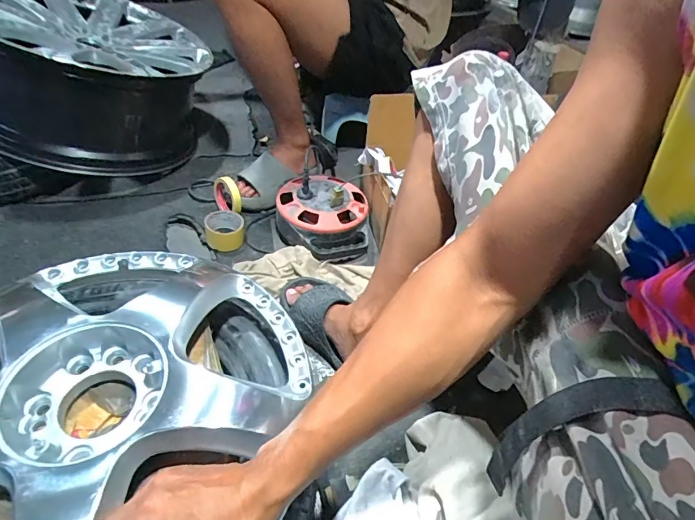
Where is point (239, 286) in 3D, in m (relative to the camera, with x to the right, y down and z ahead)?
(-0.145, 0.036, 0.564)

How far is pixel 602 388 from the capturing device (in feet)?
0.84

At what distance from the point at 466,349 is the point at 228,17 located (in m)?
0.74

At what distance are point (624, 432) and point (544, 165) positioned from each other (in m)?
0.16

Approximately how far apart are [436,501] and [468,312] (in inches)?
11.57

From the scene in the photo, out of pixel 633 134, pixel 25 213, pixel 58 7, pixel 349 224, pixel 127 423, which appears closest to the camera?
pixel 633 134

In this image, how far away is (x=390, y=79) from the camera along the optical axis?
43.37 inches

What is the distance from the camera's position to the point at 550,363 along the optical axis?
0.31 m

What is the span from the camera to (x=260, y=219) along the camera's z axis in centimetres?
102.5

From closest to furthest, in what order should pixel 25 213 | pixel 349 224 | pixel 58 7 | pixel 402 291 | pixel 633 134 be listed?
pixel 633 134, pixel 402 291, pixel 349 224, pixel 25 213, pixel 58 7

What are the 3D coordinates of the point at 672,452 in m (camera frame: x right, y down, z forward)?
(0.165, 0.098, 0.214)

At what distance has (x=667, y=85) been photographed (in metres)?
0.21

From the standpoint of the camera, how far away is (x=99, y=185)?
3.428 feet

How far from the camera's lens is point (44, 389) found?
44.4cm

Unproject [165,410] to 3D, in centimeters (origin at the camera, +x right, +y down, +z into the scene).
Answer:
(-17.2, 14.2, 39.9)

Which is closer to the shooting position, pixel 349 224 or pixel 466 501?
pixel 466 501

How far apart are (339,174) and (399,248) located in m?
0.71

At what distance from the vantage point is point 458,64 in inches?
19.71

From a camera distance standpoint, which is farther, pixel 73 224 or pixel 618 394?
pixel 73 224

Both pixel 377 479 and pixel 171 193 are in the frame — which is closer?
pixel 377 479

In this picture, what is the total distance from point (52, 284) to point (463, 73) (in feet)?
1.90

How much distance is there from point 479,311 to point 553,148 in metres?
0.13

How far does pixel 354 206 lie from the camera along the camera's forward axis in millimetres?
952
